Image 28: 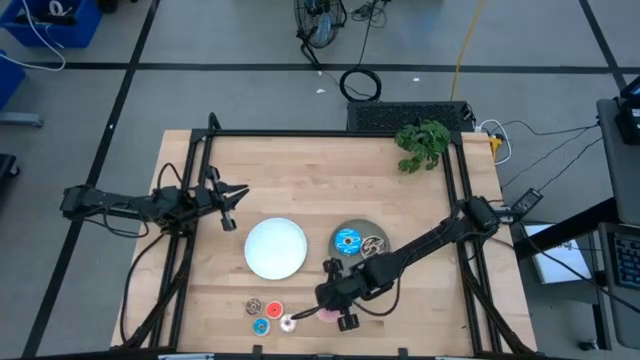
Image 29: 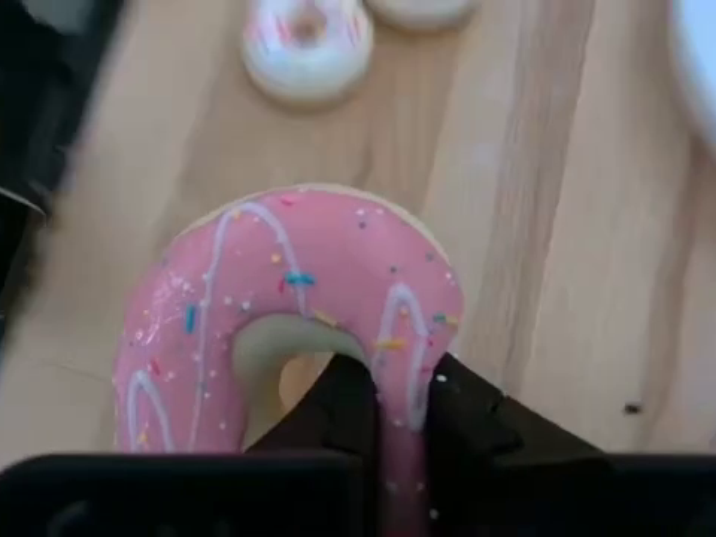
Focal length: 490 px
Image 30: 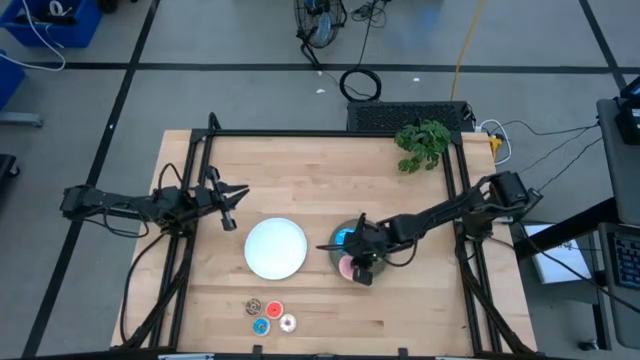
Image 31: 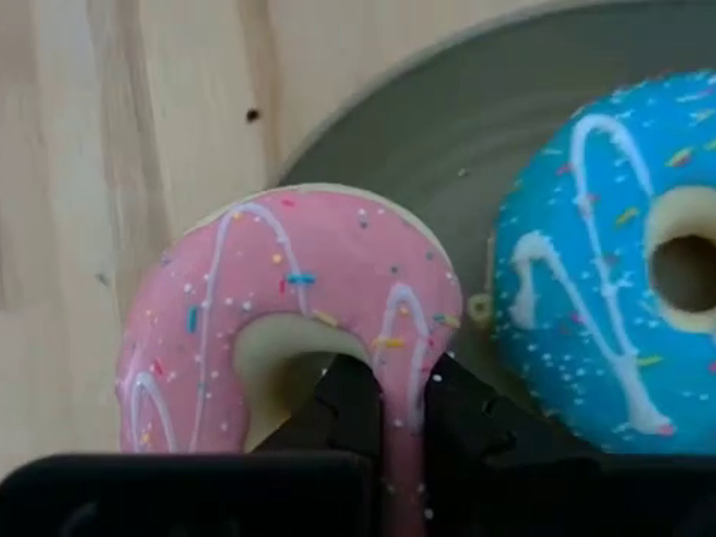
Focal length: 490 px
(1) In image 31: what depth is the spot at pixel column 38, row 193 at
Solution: The spot at pixel column 38, row 193 sits about 16.9 centimetres away.
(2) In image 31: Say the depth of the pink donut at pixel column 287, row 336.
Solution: I'd say 9.0 centimetres.
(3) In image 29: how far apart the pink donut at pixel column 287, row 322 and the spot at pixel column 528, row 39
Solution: Around 15.1 centimetres.
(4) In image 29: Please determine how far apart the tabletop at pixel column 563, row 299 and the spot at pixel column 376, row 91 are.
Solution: 9.8 centimetres
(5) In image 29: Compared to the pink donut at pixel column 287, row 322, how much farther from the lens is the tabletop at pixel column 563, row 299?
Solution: About 7.2 centimetres further away.
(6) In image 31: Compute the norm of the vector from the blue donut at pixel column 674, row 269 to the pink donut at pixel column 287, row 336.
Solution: I get 8.6 centimetres.
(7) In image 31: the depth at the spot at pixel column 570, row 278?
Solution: I'd estimate 9.3 centimetres.
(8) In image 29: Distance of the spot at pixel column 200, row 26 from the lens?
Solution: I'd say 18.5 centimetres.
